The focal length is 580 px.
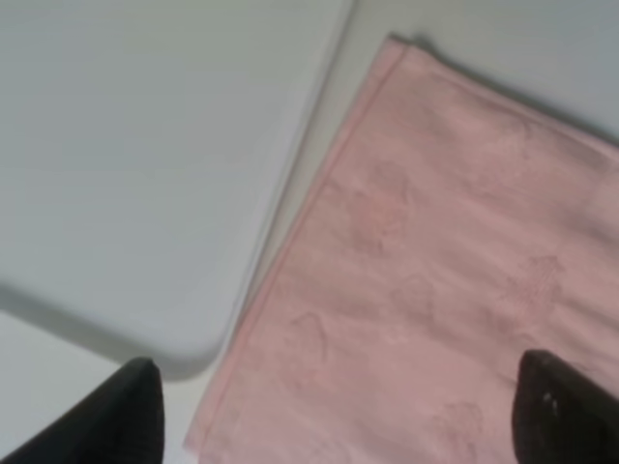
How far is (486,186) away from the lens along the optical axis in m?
0.29

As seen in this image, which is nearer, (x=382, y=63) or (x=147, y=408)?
(x=147, y=408)

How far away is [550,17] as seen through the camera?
0.29 metres

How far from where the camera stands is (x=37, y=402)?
34.8cm

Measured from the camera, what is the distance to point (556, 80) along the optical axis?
0.29 metres

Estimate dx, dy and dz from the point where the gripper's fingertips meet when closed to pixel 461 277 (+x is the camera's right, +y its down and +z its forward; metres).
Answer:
(0.069, -0.009, 0.168)

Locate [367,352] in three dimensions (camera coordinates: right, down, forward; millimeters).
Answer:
(27, 60, 302)

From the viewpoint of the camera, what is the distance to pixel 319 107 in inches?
12.08

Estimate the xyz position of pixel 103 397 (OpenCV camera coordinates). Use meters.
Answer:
(-0.036, 0.028, 0.102)

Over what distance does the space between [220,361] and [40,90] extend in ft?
0.60

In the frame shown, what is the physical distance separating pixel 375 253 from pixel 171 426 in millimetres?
153

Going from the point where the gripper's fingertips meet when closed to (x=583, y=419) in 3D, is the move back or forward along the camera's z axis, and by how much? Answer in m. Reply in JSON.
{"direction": "back", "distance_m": 0.029}

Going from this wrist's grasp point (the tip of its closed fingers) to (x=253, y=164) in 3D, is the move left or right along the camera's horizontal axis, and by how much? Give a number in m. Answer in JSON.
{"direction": "left", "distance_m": 0.036}

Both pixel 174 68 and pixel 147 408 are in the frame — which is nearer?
pixel 147 408

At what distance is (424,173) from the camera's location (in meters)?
0.29

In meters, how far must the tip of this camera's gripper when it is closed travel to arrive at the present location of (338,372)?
0.19

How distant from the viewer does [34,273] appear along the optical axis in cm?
34.3

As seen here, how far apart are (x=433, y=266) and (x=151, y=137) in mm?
168

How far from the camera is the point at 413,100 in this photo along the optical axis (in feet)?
0.97

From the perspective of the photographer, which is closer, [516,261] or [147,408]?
[147,408]

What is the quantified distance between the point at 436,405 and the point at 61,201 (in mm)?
234

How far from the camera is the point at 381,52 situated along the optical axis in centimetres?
30.0

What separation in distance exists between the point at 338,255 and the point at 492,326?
0.08 metres

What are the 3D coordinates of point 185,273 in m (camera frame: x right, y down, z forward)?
(-0.072, 0.021, 0.325)

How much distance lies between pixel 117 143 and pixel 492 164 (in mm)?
202
